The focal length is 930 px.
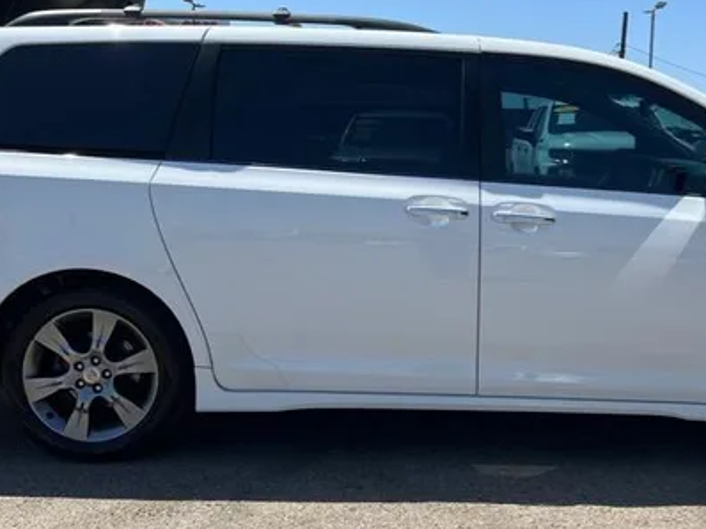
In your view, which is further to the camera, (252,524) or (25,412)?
(25,412)

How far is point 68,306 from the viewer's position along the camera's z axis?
4.15 meters

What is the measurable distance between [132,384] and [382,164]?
1.47 metres

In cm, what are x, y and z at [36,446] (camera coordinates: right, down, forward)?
(-143, 83, 443)

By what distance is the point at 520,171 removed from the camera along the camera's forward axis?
3945mm

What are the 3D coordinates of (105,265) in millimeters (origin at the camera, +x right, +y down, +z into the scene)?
(-1034, 3, 4070)

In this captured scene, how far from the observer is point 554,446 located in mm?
4343

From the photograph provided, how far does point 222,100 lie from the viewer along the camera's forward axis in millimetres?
4175

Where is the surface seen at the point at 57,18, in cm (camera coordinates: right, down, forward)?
(-137, -115, 452)

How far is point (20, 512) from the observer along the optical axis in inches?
148

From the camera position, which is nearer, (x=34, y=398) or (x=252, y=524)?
(x=252, y=524)

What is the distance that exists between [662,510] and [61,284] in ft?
8.86

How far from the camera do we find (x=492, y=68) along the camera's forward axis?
4076mm

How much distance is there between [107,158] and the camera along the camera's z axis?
4168 millimetres

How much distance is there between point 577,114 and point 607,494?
1.63 m

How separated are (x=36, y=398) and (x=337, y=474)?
4.45 ft

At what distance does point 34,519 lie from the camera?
145 inches

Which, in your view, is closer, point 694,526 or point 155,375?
point 694,526

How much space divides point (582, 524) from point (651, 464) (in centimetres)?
77

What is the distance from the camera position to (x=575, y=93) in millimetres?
4031

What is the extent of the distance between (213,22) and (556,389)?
90.4 inches
